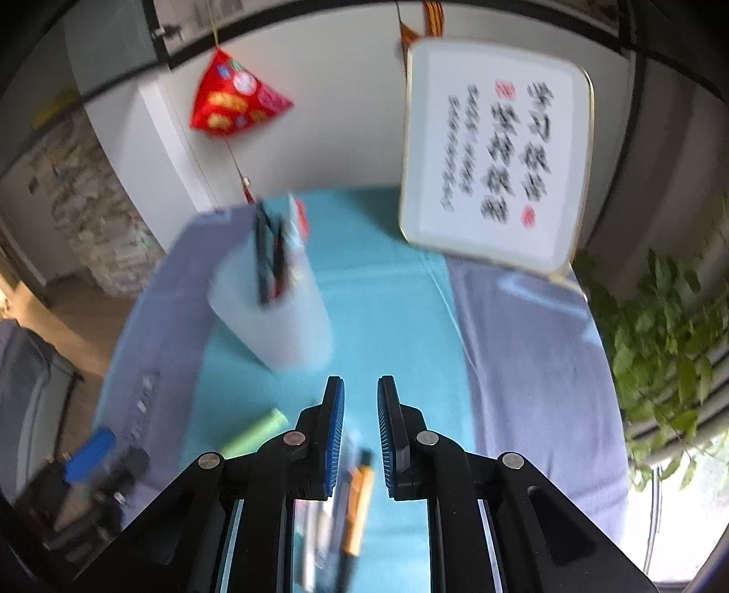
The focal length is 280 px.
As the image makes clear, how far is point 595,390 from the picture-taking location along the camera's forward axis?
0.178m

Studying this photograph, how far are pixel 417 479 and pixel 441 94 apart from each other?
0.985 feet

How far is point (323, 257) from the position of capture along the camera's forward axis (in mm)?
312

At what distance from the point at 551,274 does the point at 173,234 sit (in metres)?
0.887

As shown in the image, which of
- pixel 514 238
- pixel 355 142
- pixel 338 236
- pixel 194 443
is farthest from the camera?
pixel 355 142

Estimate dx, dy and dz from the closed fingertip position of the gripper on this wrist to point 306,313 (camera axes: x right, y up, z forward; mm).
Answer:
(-38, 35, 55)

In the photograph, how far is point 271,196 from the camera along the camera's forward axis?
63.4 cm

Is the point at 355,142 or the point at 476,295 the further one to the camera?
the point at 355,142

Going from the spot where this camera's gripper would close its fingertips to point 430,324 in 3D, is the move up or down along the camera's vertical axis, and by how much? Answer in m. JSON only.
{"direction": "up", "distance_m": 0.025}

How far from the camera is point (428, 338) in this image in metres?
0.236

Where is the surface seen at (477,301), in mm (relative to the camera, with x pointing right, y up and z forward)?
(108, 10, 250)

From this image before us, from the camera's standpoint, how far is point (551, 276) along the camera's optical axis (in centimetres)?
24.9

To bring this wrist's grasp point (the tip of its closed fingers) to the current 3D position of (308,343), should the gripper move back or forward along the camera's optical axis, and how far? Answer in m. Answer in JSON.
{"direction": "forward", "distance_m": 0.074}

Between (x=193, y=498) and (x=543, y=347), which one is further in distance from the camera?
(x=543, y=347)

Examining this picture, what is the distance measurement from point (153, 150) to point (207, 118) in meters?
0.270

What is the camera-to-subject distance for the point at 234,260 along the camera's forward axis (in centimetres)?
19.1

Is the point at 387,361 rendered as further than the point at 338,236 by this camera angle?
No

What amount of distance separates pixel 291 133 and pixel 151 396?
54.3 centimetres

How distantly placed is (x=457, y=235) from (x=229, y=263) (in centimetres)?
21.9

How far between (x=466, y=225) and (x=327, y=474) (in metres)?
0.264

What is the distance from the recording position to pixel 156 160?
0.464m

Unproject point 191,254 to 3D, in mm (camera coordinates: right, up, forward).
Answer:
(-261, 87, 365)

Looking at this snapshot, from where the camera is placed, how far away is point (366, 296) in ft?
0.889

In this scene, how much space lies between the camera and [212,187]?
608 millimetres

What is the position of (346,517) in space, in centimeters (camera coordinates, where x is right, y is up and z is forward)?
(-1.1, -14.3, 15.7)

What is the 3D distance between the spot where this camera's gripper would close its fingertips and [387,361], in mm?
102

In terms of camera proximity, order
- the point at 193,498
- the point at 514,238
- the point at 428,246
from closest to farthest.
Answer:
the point at 193,498 → the point at 514,238 → the point at 428,246
